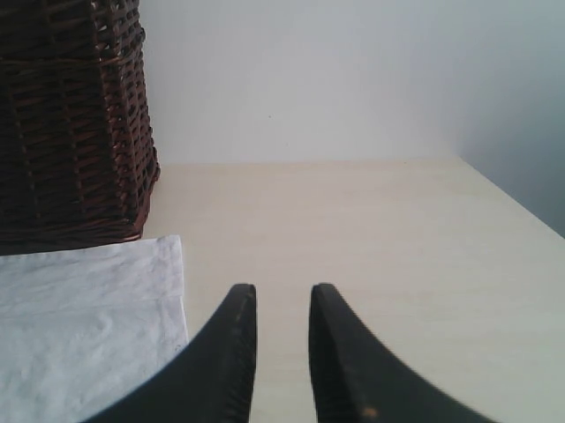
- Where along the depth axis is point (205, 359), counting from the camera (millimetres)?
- 79 millimetres
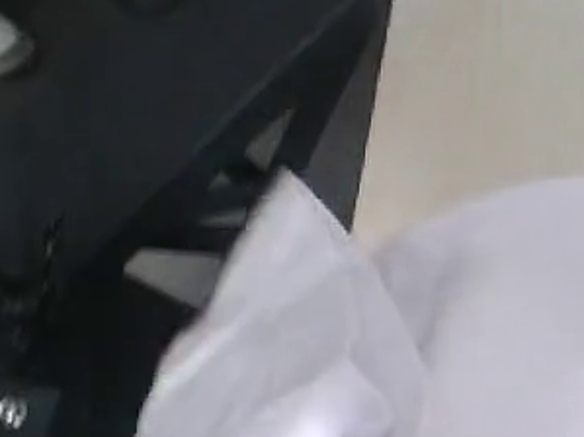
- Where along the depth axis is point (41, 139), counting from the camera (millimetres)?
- 442 millimetres
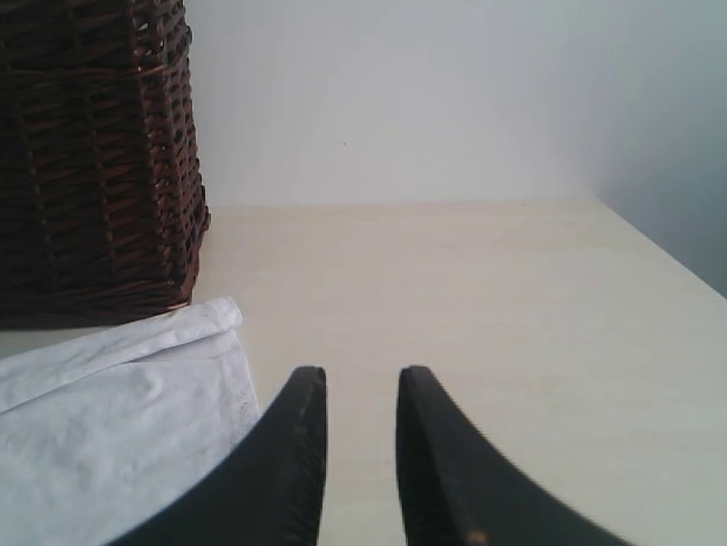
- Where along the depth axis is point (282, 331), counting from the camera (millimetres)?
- 476 millimetres
